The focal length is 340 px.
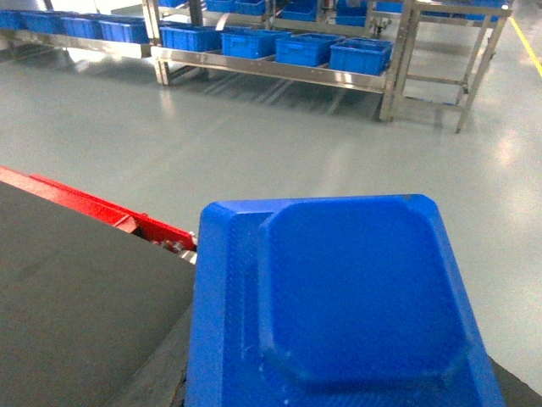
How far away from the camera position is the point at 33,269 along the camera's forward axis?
1.340 ft

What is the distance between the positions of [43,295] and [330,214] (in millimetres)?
428

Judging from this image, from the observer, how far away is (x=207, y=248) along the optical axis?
0.069 m

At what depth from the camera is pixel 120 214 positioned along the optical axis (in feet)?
1.631

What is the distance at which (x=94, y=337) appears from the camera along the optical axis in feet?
1.128

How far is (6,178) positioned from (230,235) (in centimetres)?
65.8

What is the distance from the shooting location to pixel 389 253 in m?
0.064

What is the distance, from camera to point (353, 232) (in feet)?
0.211

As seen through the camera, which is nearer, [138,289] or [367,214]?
[367,214]

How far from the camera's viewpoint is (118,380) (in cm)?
31.5

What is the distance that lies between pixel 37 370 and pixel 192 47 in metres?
2.813

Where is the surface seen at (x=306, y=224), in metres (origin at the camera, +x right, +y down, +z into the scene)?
(0.005, 0.002, 0.063)

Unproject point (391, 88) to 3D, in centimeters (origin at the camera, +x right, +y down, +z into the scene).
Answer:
(80.4, -89.0, 245.4)

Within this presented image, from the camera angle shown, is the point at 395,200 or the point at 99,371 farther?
the point at 99,371

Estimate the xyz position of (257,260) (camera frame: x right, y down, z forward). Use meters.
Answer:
(-0.004, 0.009, 0.062)

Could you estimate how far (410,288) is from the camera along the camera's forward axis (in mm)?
62

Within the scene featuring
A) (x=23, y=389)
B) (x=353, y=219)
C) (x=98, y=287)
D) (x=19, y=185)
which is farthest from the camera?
(x=19, y=185)

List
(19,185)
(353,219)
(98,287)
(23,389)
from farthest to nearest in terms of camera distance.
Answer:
(19,185) → (98,287) → (23,389) → (353,219)

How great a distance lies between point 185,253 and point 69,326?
0.490 feet

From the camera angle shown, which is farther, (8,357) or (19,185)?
(19,185)

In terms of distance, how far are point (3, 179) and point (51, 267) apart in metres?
0.253

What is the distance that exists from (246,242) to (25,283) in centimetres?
44.0

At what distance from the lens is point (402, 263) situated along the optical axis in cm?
6.4
